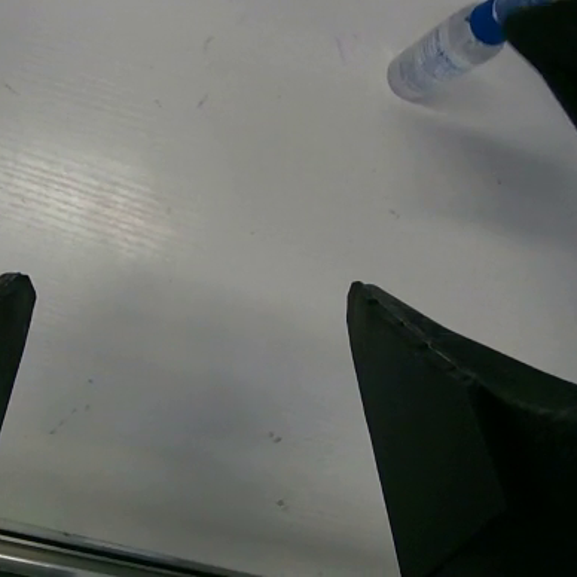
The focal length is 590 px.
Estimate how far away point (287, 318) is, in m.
0.366
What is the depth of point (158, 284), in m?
0.357
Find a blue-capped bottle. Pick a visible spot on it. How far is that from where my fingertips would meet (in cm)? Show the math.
Where the fingertips would meet: at (185, 291), depth ≈ 14.9 cm
Blue-capped bottle: at (466, 40), depth ≈ 30.0 cm
Forward = object depth − fingertip depth = 30.0 − 14.9 = 15.1 cm
Right of the fingertips ≈ 13.9 cm
Down from the fingertips ≈ -11.2 cm
Straight-line distance = √(forward² + right² + down²) = √(15.1² + 13.9² + (-11.2)²) = 23.4 cm
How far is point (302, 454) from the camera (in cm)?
36.2
